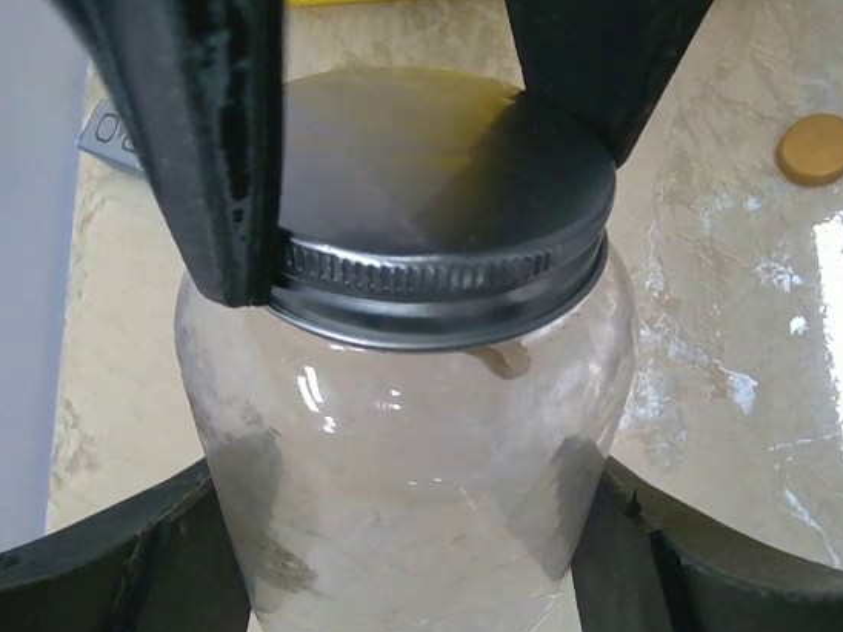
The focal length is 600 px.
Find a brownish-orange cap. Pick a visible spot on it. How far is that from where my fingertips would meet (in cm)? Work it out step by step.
Where the fingertips would meet: at (418, 446), depth ≈ 14.8 cm
Brownish-orange cap: at (819, 146), depth ≈ 33.8 cm
Forward = object depth − fingertip depth = 33.8 − 14.8 = 19.0 cm
Right of the fingertips ≈ 21.8 cm
Down from the fingertips ≈ -13.9 cm
Distance = √(forward² + right² + down²) = √(19.0² + 21.8² + (-13.9)²) = 32.1 cm
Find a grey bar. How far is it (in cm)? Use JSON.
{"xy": [105, 128], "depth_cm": 51.2}
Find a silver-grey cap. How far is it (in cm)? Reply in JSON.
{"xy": [428, 189], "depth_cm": 6.9}
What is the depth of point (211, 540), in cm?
10.6
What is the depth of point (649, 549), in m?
0.08
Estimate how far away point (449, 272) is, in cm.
6.1
